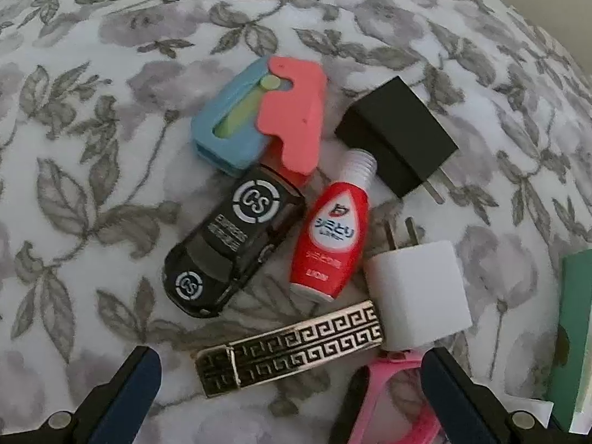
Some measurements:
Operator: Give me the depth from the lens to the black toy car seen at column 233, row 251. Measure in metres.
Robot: Approximately 0.123 m.
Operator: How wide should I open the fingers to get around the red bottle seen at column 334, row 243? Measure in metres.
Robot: About 0.027 m across.
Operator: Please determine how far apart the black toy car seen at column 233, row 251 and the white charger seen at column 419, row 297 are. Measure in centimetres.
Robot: The distance is about 7.6 cm.
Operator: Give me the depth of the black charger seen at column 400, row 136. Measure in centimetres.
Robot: Estimated at 14.1 cm.
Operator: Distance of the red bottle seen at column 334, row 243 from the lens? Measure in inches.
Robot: Maybe 5.3 in.
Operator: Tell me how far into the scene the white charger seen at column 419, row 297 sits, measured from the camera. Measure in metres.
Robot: Depth: 0.128 m.
